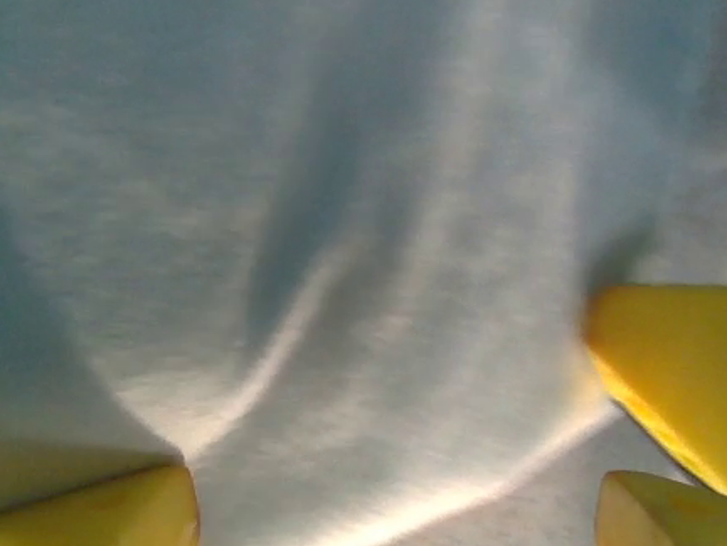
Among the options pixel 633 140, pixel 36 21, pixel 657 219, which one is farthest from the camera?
pixel 657 219

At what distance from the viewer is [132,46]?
0.101m

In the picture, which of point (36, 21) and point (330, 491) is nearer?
point (36, 21)

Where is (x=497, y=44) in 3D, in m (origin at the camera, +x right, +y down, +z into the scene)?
(0.033, -0.055, 0.157)

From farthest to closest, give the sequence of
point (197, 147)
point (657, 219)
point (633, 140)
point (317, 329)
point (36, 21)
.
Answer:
point (657, 219)
point (633, 140)
point (317, 329)
point (197, 147)
point (36, 21)

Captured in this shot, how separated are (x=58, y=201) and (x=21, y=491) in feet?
0.157

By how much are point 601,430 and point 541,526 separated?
47mm

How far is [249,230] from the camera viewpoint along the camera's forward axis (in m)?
0.124

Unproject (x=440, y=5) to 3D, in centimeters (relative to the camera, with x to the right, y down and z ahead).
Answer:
(1.7, -5.8, 14.1)

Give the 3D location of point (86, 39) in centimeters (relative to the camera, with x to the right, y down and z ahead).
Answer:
(-4.0, -3.4, 9.6)

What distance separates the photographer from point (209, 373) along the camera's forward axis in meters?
0.124

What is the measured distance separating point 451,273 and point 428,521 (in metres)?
0.081

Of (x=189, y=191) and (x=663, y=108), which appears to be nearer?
(x=189, y=191)

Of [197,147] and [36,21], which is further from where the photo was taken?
[197,147]

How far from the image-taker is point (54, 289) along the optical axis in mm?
103

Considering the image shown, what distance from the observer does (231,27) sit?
0.111 m

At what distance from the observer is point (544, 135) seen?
18.0cm

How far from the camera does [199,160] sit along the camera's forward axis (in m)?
0.114

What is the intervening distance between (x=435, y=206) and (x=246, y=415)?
0.213ft

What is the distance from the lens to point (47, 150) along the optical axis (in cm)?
9.7

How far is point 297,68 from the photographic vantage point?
0.399 feet

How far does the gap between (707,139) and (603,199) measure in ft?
0.274

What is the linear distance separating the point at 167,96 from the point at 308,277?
47mm
